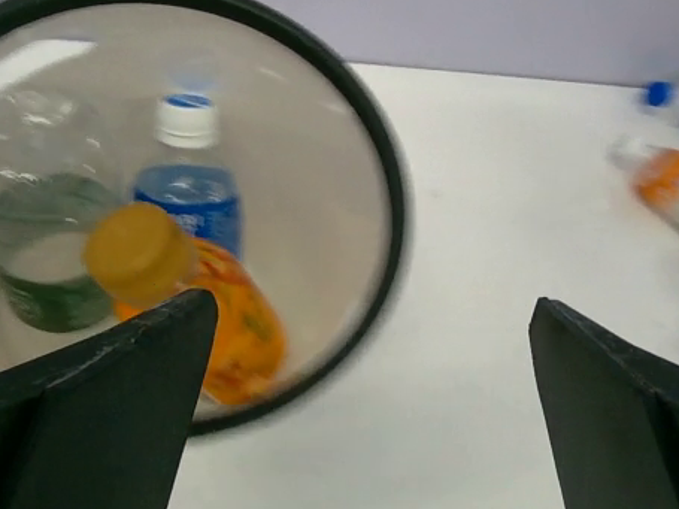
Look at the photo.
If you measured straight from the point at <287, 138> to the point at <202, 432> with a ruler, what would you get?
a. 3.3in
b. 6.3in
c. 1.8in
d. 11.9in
b

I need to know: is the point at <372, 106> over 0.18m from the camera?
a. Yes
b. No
a

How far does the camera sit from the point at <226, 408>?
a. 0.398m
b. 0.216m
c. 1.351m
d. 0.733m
b

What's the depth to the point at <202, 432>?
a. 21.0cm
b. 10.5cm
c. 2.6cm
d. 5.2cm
a

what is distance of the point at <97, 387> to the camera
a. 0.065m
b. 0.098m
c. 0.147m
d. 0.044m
b

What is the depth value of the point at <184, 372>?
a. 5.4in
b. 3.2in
a

